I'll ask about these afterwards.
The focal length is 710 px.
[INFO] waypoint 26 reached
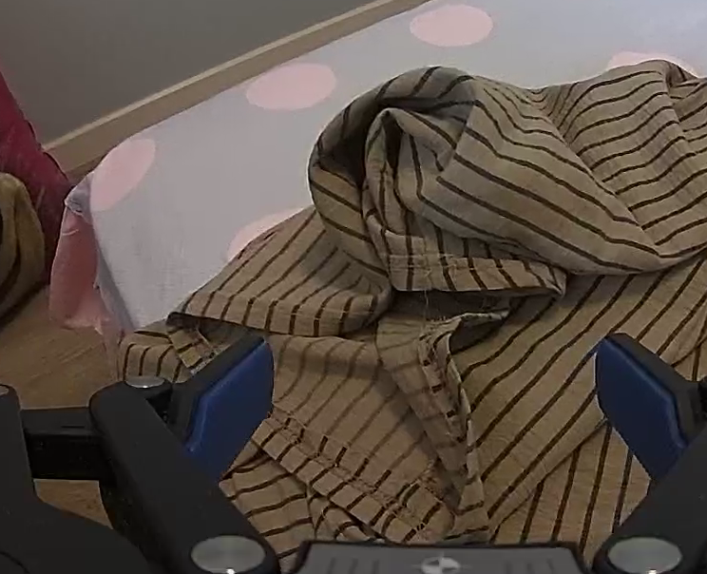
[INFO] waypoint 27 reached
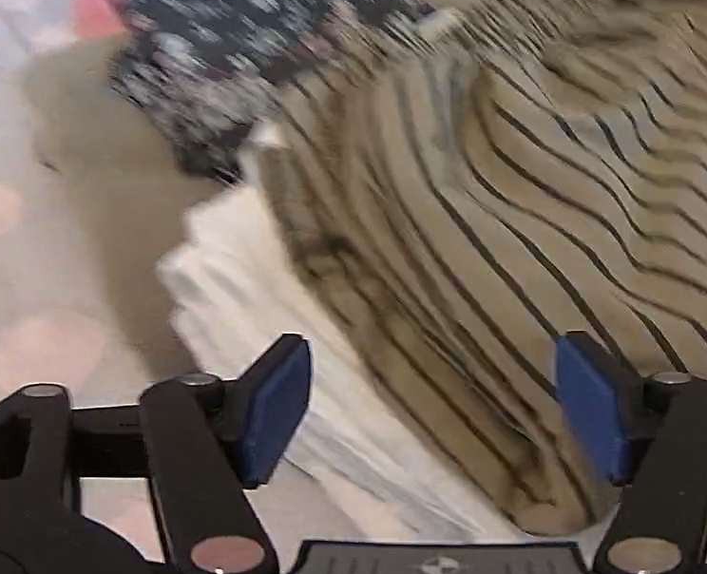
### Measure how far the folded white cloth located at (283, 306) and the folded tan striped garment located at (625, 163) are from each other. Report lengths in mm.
about 121 millimeters

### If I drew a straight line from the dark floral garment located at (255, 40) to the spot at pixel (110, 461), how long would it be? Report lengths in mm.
about 374 millimeters

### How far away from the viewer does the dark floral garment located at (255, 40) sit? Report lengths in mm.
about 425 millimeters

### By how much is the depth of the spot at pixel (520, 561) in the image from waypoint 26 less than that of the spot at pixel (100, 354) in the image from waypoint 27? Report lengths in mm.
304 millimeters

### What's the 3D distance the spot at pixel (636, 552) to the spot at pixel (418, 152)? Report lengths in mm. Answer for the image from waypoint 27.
about 165 millimeters

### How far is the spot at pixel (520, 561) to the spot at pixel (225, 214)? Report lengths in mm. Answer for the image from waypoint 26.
about 367 millimeters

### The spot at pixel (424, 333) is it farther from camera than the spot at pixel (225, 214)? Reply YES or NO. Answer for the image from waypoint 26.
NO

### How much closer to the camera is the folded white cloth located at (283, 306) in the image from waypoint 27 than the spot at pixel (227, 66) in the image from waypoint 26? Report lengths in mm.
1147 millimeters

